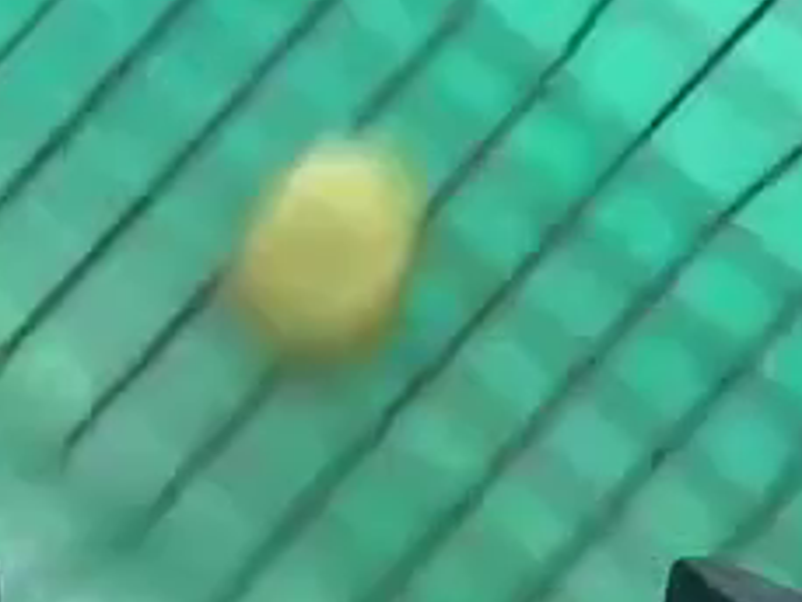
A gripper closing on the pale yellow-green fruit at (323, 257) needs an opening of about 3.9 cm.
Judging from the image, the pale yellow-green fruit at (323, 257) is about 5.7 cm long.
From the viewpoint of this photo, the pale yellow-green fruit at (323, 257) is 27.0 cm away.
